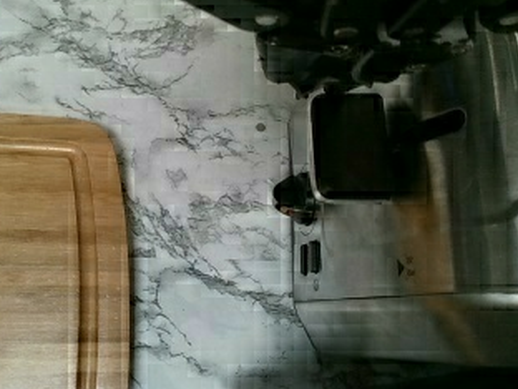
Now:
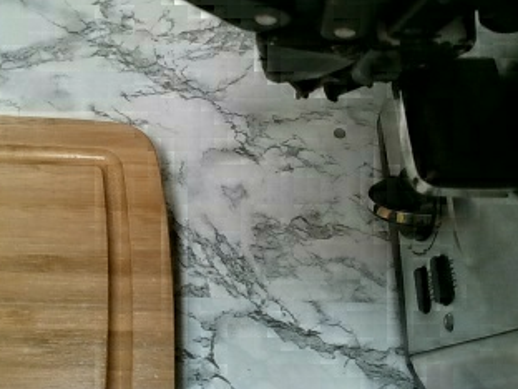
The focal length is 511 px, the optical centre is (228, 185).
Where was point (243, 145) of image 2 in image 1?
[183, 136]
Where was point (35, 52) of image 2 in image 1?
[5, 46]
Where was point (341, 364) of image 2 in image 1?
[249, 305]
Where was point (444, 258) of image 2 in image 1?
[317, 242]
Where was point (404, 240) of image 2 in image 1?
[296, 223]
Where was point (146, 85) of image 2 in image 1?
[103, 80]
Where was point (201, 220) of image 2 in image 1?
[149, 197]
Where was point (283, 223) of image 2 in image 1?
[213, 200]
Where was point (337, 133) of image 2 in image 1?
[259, 127]
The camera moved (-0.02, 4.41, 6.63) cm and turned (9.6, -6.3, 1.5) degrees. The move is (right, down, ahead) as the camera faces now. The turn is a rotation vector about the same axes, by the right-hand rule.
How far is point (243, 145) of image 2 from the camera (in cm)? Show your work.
In image 1: (183, 136)
Lens distortion: small
Without the rotation = (183, 136) rotated by (-9.6, 6.3, -1.5) degrees = (239, 222)
Shift in y = 222 - 145 = 77 px
Pixels from centre = 222 - 185 = 37 px
Depth = (focal length * move down - pixels from centre * move ahead) / shift = (511 * 4.41 - 37 * 6.63) / 77 = (2253.51 - 245.31) / 77 = 2008.2 / 77 = 26.1 cm
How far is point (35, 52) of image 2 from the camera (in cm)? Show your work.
In image 1: (5, 46)
Lens distortion: small
Without the rotation = (5, 46) rotated by (-9.6, 6.3, -1.5) degrees = (72, 143)
Shift in y = 143 - 52 = 91 px
Pixels from centre = 143 - 185 = -42 px
Depth = (focal length * move down - pixels from centre * move ahead) / shift = (511 * 4.41 - (-42) * 6.63) / 91 = (2253.51 - (-278.46)) / 91 = 2531.97 / 91 = 27.8 cm
